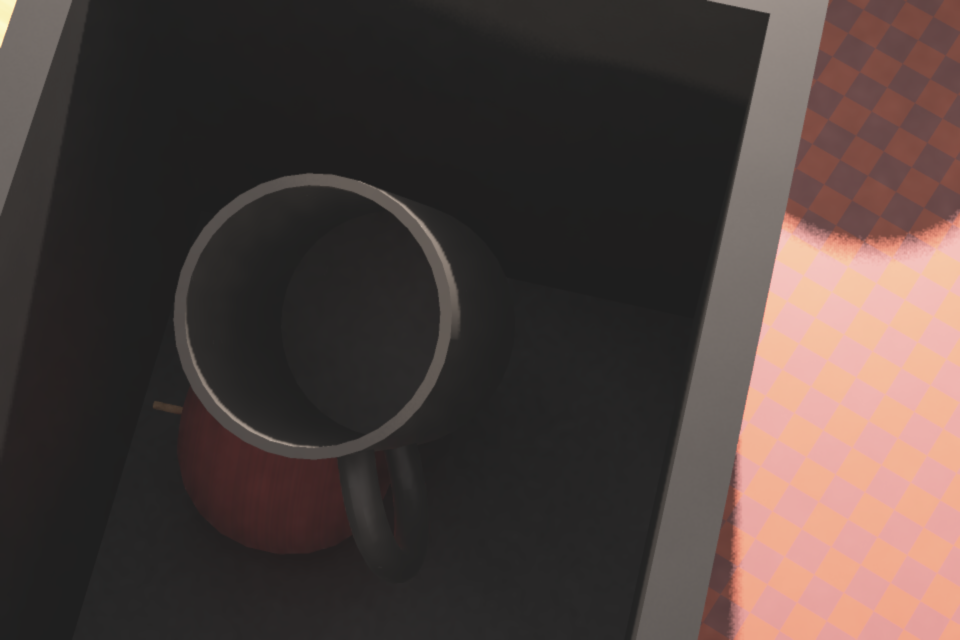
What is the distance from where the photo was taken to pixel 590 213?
74.2cm

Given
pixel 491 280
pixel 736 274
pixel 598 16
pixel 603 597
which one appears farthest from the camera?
pixel 603 597

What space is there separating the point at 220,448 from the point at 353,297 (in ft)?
0.20

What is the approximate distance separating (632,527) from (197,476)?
0.15 m

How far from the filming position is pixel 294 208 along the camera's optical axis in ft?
2.13

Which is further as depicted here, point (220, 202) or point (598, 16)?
point (220, 202)

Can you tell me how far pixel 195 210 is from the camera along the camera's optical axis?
2.649ft

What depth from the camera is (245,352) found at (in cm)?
66.8

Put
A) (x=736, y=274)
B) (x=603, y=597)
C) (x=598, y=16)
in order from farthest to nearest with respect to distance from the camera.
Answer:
(x=603, y=597)
(x=598, y=16)
(x=736, y=274)

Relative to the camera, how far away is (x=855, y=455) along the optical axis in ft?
2.59

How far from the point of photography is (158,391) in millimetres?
793

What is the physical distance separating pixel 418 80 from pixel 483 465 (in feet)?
0.51

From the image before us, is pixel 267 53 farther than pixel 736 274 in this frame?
Yes

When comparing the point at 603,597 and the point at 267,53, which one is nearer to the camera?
the point at 267,53

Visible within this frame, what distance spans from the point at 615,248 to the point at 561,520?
0.300ft

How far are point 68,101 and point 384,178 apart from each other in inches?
6.16

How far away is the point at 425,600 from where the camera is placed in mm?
769

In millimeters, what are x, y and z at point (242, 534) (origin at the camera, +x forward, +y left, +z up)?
(730, 73, -66)

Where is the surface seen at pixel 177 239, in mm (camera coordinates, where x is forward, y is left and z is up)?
(789, 100, 27)

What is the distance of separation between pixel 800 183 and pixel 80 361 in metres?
0.27

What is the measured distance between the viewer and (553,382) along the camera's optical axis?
795 millimetres

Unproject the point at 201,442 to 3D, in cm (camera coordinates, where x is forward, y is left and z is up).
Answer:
(72.2, 8.5, -3.7)

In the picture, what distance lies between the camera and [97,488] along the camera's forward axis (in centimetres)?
75.2
